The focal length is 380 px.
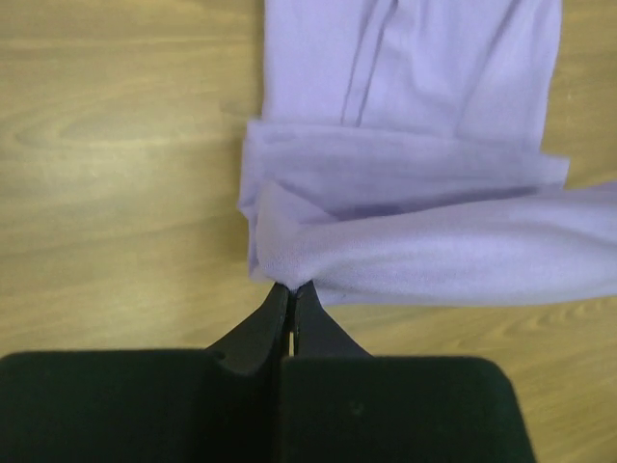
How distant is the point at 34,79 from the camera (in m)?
0.211

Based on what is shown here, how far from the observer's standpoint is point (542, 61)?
255mm

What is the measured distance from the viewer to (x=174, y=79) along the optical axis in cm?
22.8

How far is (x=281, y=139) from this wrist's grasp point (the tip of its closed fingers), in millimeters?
104

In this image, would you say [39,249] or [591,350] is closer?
[39,249]

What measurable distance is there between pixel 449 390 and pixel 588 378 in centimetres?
43.9

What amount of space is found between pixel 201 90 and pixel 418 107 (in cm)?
13.7

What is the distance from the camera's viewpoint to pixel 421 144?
242mm

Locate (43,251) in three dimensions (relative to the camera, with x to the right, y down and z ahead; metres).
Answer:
(-0.164, 0.009, 0.229)

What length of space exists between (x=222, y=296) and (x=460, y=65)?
21.9 cm

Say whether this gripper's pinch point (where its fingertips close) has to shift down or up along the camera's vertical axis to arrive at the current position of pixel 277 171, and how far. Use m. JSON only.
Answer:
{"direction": "up", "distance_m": 0.057}

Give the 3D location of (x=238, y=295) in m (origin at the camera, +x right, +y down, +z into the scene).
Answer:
(-0.051, 0.042, 0.264)

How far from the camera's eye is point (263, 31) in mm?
234

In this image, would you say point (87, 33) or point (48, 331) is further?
point (48, 331)

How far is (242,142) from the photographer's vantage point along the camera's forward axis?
0.244 m

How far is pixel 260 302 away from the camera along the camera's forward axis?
269 millimetres

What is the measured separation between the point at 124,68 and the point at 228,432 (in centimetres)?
23.6

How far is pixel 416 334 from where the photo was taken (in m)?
0.305

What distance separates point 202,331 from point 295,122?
0.155 m

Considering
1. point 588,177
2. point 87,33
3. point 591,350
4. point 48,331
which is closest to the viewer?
point 87,33

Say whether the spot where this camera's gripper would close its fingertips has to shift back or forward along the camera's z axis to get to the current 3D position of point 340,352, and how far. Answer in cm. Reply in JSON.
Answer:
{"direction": "back", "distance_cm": 7.2}

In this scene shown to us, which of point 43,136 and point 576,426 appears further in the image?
point 576,426

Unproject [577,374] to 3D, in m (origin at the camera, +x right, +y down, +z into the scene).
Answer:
(0.257, 0.133, 0.359)

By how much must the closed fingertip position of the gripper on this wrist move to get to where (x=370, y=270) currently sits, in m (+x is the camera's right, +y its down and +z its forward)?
(0.031, -0.004, 0.009)

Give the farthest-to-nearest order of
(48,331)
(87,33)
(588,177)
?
1. (588,177)
2. (48,331)
3. (87,33)

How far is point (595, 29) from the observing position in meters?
0.289
